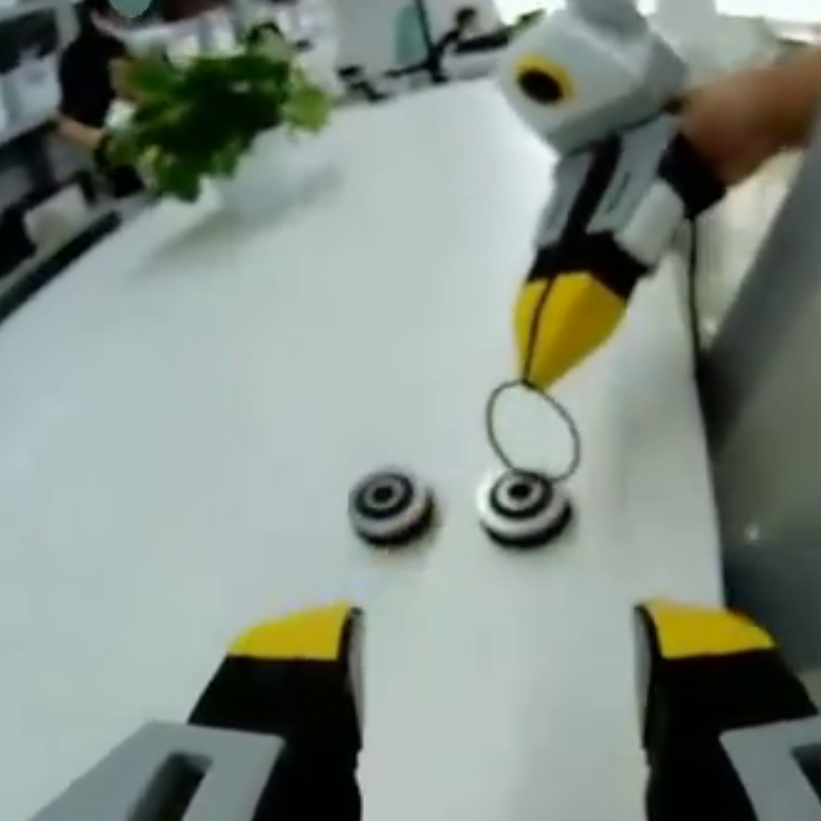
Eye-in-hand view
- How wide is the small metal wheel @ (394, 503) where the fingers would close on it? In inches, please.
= 1.6
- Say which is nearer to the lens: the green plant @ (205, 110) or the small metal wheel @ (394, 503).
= small metal wheel
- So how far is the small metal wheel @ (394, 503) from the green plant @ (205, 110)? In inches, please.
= 26.7
